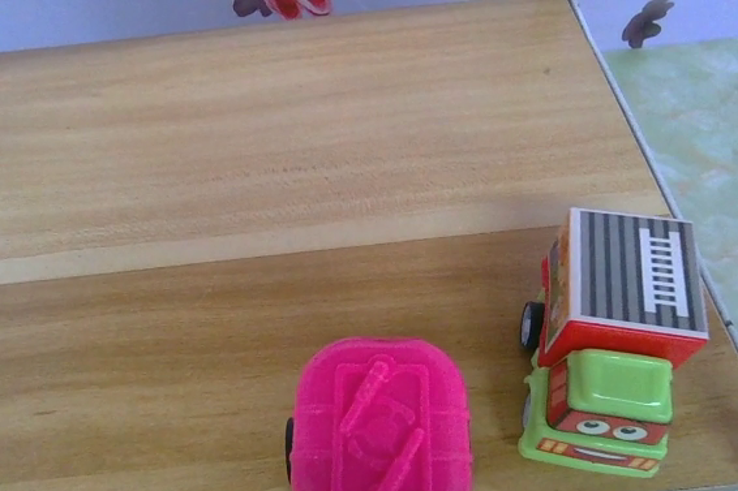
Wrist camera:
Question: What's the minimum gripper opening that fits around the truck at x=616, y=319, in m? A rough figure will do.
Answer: 0.04 m.

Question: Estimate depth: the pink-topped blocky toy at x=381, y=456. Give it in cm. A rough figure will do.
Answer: 7 cm.

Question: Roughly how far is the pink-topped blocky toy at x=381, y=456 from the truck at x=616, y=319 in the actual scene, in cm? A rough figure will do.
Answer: 6 cm.

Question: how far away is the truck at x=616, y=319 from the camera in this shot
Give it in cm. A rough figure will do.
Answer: 10 cm.

